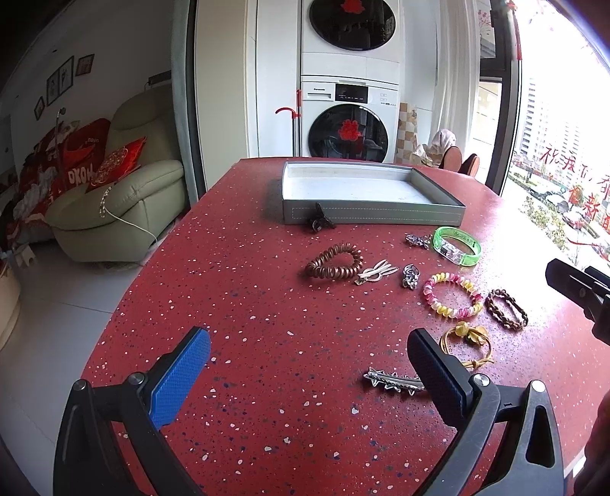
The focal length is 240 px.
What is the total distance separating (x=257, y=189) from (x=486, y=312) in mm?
425

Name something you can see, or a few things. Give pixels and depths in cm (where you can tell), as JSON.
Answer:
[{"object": "brown coil hair tie", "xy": [334, 262]}, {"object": "grey tray", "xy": [366, 216], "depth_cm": 31.7}, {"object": "red speckled tabletop", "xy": [248, 305], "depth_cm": 20.8}, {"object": "green bangle", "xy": [456, 246]}, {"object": "spiky silver clip", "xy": [395, 382], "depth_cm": 14.1}]

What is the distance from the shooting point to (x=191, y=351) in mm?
90

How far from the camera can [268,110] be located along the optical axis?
1.196 m

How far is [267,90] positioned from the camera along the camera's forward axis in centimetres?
111.5

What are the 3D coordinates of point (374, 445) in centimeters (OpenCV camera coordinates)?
(4.2, 11.6, 11.0)

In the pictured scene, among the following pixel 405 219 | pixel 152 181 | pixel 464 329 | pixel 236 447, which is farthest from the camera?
pixel 152 181

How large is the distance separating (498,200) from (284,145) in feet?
4.042

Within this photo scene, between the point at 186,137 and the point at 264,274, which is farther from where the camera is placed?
the point at 186,137

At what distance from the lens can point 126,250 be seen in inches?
35.16

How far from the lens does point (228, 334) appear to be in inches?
7.13

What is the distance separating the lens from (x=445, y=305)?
204mm

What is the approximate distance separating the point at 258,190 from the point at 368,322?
1.104 ft

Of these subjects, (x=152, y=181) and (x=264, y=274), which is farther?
(x=152, y=181)

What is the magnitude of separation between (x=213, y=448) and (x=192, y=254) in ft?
0.740

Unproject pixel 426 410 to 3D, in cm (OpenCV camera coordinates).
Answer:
(8.3, 10.5, 12.5)

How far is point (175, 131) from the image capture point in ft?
3.567

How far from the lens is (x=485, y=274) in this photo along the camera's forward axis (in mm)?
239
